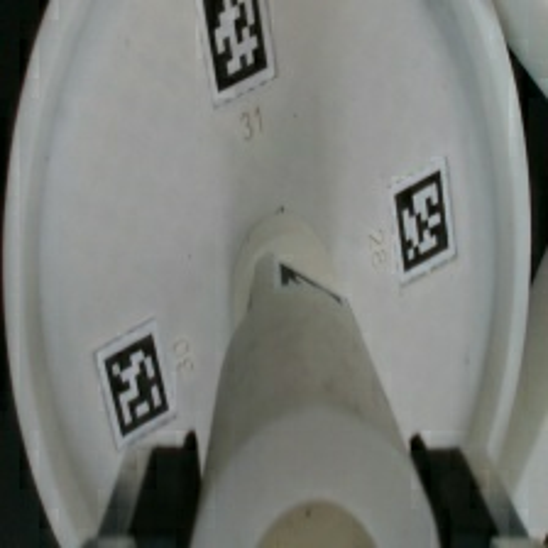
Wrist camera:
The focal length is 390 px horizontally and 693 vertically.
closer one? the spot at (x=250, y=108) / the spot at (x=226, y=502)
Answer:
The spot at (x=226, y=502).
What's the depth of the disc at pixel (x=148, y=221) in this frame in metres?
Answer:
0.150 metres.
I'd like to know the distance between the spot at (x=250, y=108) and the disc at pixel (x=148, y=221). [metres]
Answer:
0.047 metres.
0.08 metres — is the spot at (x=130, y=177) closer than that to the camera? Write 1 for yes and 0 for no.
Answer:
0
Work out how far the spot at (x=182, y=74) is from the camera's viewpoint. [metres]
Answer:
0.144 metres.
Estimate the distance that separates the spot at (x=275, y=138) and the spot at (x=130, y=177). [metres]
Answer:
0.056 metres.
